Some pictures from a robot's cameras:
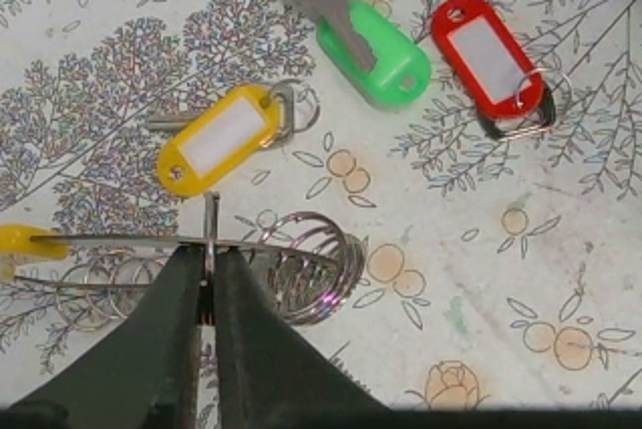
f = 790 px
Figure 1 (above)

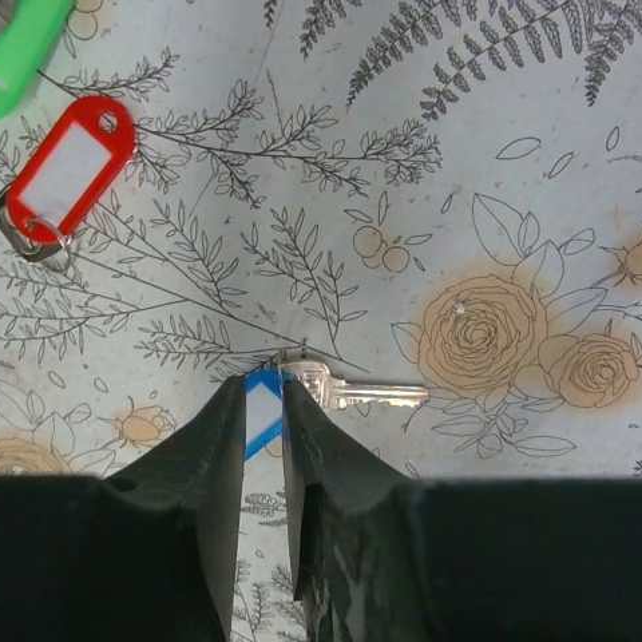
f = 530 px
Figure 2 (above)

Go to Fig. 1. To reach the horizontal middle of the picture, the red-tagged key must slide left.
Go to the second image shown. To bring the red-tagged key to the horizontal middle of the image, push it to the right.
